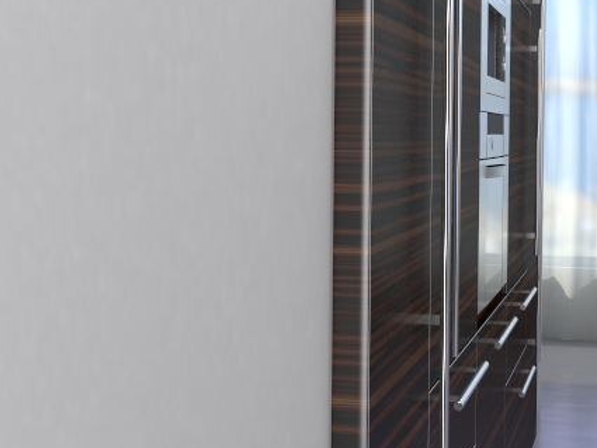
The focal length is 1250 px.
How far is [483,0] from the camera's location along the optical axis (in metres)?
3.33

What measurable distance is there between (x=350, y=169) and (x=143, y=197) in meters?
0.79

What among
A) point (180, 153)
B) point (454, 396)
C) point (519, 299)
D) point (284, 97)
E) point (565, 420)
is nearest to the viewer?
point (180, 153)

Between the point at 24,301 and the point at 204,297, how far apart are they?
1.39ft

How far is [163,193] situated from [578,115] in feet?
24.7

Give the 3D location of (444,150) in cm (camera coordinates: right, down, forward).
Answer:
(29, -14, 245)

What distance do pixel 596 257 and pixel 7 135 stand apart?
7963mm

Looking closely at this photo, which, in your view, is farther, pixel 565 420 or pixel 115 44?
pixel 565 420

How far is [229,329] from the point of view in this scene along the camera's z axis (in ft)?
4.87

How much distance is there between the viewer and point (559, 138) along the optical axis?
8564 millimetres

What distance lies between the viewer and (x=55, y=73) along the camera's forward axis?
3.35 ft

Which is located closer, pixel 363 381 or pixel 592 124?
pixel 363 381

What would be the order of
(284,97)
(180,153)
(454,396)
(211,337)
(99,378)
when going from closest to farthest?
(99,378) < (180,153) < (211,337) < (284,97) < (454,396)

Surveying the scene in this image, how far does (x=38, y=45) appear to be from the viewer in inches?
39.0

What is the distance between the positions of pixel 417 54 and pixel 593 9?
6462 millimetres

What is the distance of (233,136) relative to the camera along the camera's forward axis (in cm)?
148

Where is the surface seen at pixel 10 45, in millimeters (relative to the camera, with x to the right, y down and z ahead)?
(-219, -136, 948)

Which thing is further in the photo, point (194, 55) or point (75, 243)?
point (194, 55)

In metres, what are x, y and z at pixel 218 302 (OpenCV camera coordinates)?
(-0.09, 0.09, 1.44)

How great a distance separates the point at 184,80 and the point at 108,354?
32cm

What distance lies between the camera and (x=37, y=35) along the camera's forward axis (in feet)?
3.24

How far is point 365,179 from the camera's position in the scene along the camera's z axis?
1960 mm

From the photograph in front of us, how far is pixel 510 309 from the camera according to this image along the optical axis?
13.9 ft
